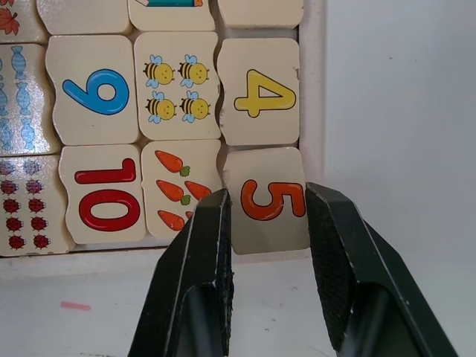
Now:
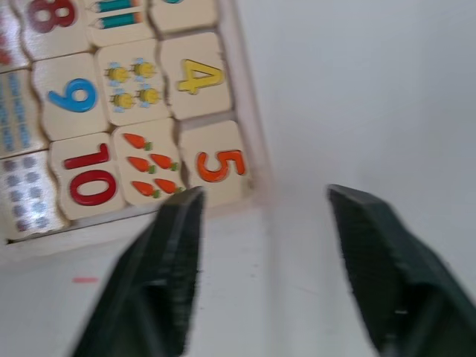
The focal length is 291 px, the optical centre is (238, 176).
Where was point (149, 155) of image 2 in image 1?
[185, 183]
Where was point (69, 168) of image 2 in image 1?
[82, 182]
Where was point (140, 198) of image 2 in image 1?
[166, 231]
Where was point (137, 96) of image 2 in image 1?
[180, 105]
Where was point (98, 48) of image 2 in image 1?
[138, 32]
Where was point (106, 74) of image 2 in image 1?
[144, 70]
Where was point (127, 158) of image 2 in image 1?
[156, 182]
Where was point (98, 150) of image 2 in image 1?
[121, 166]
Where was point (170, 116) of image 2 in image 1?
[219, 138]
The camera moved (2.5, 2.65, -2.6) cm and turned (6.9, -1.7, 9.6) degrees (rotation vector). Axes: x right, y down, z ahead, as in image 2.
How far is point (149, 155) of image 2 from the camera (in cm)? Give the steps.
In image 1: (185, 183)
Lens distortion: small
With the camera's turn undone = (185, 183) rotated by (-6.9, 1.7, -9.6) degrees = (198, 226)
Disparity in y = 226 − 155 = 71 px
Pixels from centre = 226 − 176 = 50 px
Depth = (focal length × move down − pixels from centre × move ahead) ÷ disparity = (291 × 2.65 − 50 × (-2.6)) ÷ 71 = (771.15 − (-130)) ÷ 71 = 901.15 ÷ 71 = 12.7 cm
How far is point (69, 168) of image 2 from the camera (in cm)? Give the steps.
In image 1: (82, 182)
Lens distortion: small
With the camera's turn undone = (82, 182) rotated by (-6.9, 1.7, -9.6) degrees = (97, 242)
Disparity in y = 242 − 168 = 74 px
Pixels from centre = 242 − 176 = 66 px
Depth = (focal length × move down − pixels from centre × move ahead) ÷ disparity = (291 × 2.65 − 66 × (-2.6)) ÷ 74 = (771.15 − (-171.6)) ÷ 74 = 942.75 ÷ 74 = 12.7 cm
